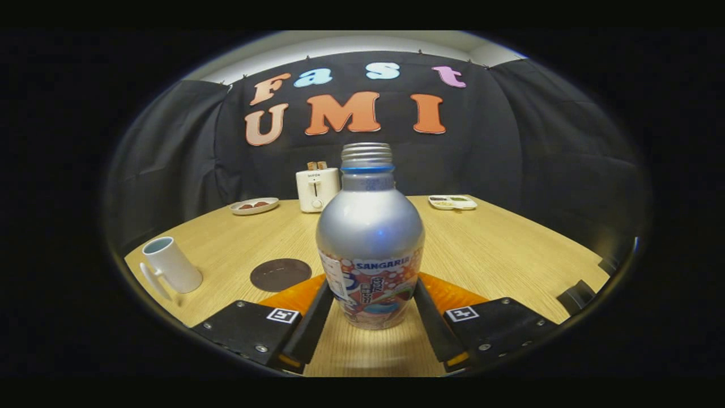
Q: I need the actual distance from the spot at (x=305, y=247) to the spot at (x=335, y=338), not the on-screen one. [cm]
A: 21.1 centimeters or so.
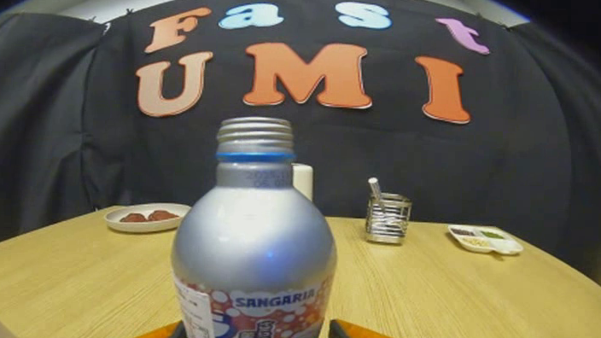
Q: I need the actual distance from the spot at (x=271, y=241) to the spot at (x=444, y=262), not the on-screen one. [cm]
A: 37.7 centimeters or so.
